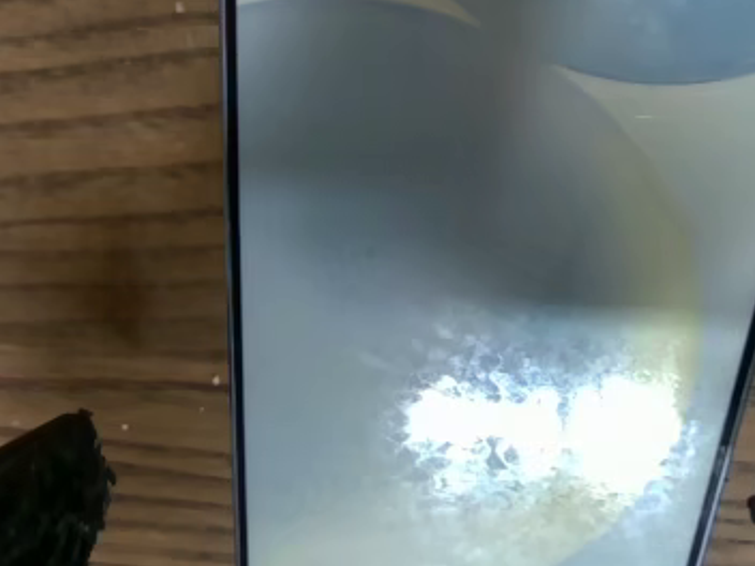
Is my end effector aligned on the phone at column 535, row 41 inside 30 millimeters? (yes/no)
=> no
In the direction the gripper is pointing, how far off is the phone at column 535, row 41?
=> 17 millimeters
